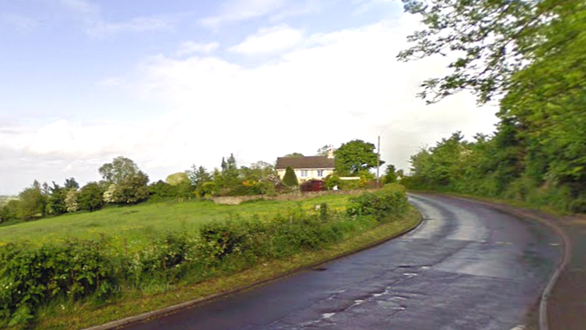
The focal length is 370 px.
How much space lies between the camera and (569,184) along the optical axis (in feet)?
67.4

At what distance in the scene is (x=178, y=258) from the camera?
26.5 feet

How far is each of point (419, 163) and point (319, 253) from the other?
46.6 metres

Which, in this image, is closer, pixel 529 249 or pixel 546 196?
pixel 529 249

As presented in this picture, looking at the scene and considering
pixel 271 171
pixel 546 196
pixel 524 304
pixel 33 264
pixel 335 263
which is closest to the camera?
pixel 33 264

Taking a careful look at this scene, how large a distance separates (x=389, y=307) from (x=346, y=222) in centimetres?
793

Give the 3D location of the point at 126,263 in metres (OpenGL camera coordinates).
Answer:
(-3.32, -1.97, -7.33)

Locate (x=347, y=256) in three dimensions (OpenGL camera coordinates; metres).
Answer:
(1.78, -2.99, -12.02)

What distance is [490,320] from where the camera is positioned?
6.21 metres

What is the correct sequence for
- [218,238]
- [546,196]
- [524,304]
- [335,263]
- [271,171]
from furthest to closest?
1. [271,171]
2. [546,196]
3. [335,263]
4. [218,238]
5. [524,304]

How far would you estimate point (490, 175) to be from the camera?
3391 cm

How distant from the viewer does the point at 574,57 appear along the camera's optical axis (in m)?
5.49

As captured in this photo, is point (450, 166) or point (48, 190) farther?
point (48, 190)

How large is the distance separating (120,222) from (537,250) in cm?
3222

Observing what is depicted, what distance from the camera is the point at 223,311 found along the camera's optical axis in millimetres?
6879

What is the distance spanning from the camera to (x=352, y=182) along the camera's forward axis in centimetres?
5288

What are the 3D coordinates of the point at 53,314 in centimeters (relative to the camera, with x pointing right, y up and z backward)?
(-397, -248, -608)

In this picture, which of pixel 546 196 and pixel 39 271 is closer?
pixel 39 271

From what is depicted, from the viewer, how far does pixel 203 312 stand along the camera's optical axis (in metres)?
6.83

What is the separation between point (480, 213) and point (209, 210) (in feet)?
88.4

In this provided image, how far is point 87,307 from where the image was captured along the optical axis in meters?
6.49

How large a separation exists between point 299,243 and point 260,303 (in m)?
3.95

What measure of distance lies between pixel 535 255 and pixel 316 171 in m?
67.5
